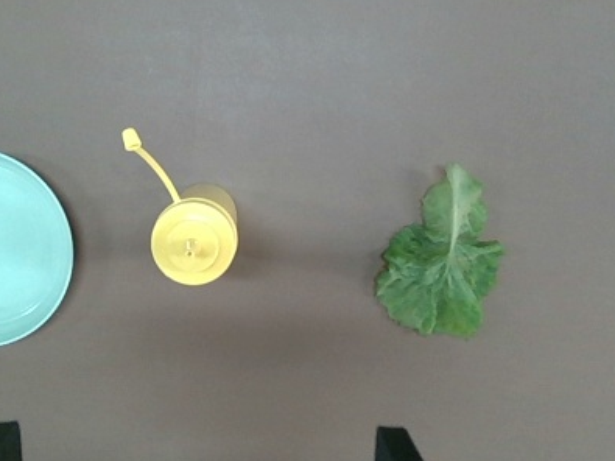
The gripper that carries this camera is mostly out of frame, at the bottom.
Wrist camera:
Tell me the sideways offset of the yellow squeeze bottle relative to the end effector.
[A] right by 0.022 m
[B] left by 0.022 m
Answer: B
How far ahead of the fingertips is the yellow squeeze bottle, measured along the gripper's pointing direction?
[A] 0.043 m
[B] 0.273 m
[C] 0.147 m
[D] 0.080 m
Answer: B
